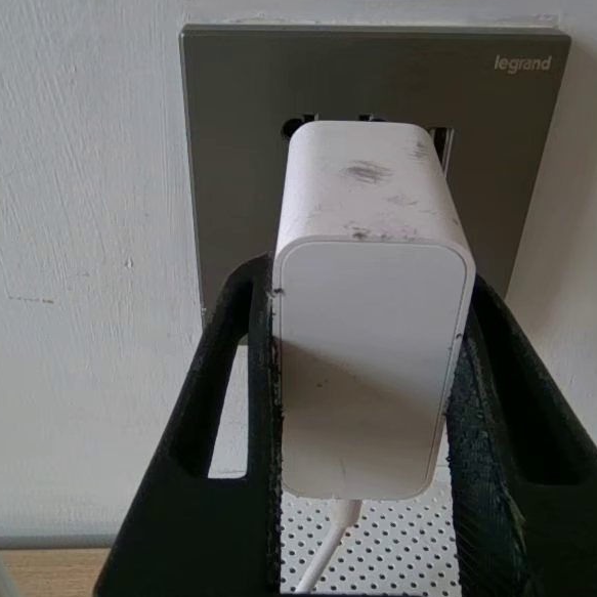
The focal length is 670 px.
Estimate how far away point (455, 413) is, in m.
0.10
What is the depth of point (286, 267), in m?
0.09
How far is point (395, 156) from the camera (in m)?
0.11
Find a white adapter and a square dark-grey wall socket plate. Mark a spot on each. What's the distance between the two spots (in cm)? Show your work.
White adapter: pixel (373, 275), depth ≈ 9.1 cm
Square dark-grey wall socket plate: pixel (459, 81), depth ≈ 15.0 cm
Difference across the image ≈ 5.4 cm
Depth difference = 15.0 − 9.1 = 5.9 cm
Straight-line distance = √(difference across the image² + depth difference²) = √(5.4² + 5.9²) = 8.0 cm
